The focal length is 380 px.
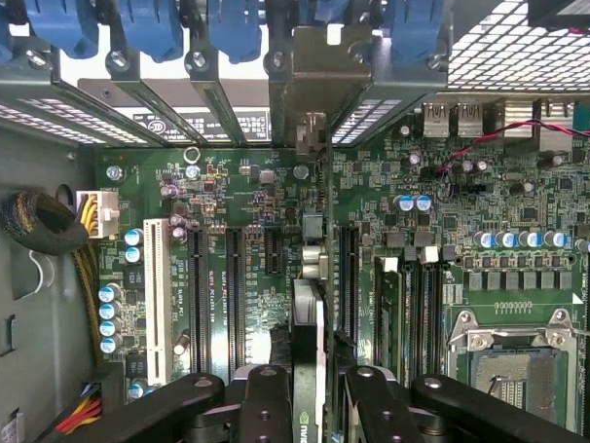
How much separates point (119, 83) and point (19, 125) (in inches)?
2.75

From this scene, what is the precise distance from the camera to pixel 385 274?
0.198 m

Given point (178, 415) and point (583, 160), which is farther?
point (583, 160)

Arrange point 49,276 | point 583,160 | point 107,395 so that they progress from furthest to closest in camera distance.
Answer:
point 583,160 → point 107,395 → point 49,276

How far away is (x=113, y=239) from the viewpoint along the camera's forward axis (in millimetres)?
204

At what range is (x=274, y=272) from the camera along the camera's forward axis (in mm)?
208

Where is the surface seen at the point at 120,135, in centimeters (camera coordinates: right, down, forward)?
(-8.0, -3.9, 17.3)

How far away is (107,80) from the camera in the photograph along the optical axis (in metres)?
0.102

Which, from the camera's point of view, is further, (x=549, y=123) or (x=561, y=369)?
(x=561, y=369)

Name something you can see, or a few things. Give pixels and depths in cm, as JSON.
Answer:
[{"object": "gpu", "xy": [309, 344], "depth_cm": 12.9}, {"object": "green motherboard", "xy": [243, 199], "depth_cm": 20.9}]

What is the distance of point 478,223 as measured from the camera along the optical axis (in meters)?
0.215

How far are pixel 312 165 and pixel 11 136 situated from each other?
13.6cm

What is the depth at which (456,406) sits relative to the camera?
8.7cm

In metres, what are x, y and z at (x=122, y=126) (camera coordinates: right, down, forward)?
(-0.070, -0.039, 0.154)

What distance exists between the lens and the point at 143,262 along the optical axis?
204 mm

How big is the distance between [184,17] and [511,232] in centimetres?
20.2

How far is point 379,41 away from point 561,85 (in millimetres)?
119

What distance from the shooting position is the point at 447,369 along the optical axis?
0.216 m
